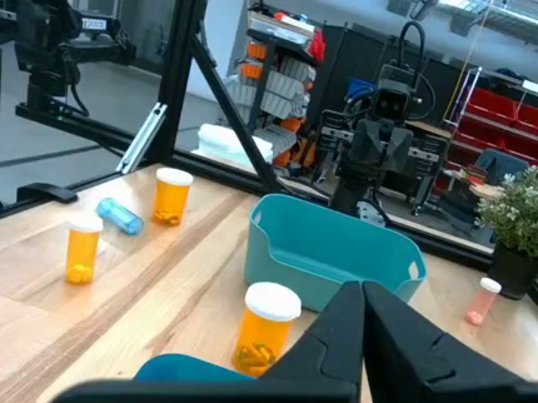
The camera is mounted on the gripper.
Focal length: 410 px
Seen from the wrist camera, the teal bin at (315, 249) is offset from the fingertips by 1.7 centimetres left.
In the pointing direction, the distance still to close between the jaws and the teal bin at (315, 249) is 40.8 centimetres.
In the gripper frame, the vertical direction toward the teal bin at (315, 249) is down.
